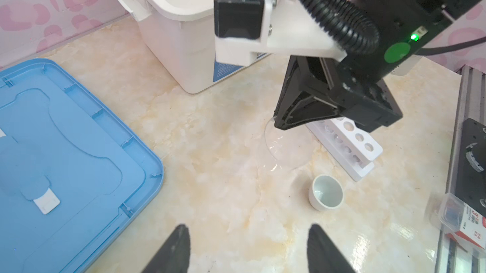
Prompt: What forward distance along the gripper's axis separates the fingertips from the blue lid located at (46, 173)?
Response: 17.3 centimeters

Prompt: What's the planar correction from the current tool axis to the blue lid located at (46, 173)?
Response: 26.4 centimeters left; 12.0 centimeters down

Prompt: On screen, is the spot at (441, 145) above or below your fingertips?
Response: above

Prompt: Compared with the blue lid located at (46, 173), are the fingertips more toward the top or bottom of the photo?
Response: bottom

